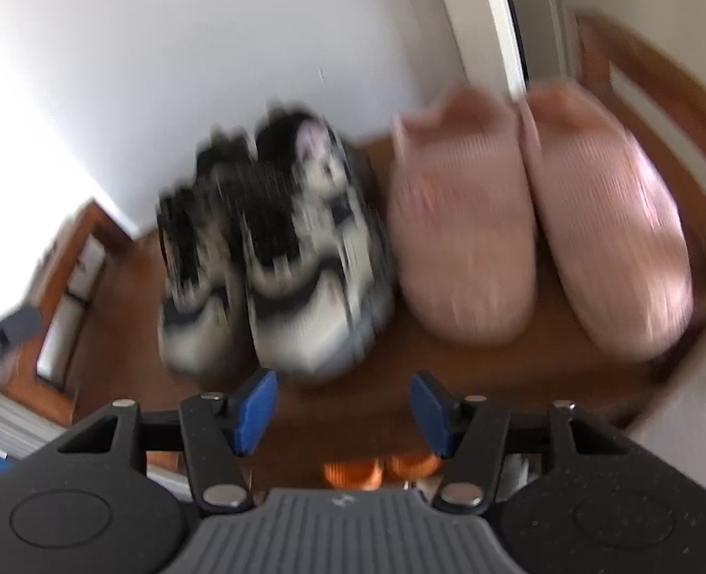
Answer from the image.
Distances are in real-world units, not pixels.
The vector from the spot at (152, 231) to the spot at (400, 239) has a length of 0.420 meters.
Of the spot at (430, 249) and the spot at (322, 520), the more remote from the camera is the spot at (430, 249).
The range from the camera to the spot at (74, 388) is 0.414 meters.
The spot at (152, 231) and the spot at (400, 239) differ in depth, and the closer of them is the spot at (400, 239).
